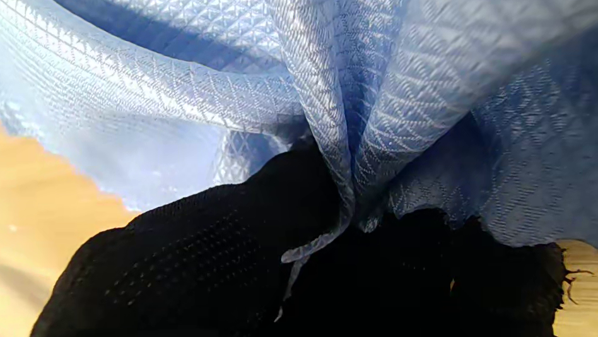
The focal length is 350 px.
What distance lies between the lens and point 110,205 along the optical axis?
164 millimetres

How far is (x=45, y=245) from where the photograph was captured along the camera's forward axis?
0.22m

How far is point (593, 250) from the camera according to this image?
97 mm

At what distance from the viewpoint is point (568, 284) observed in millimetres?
106
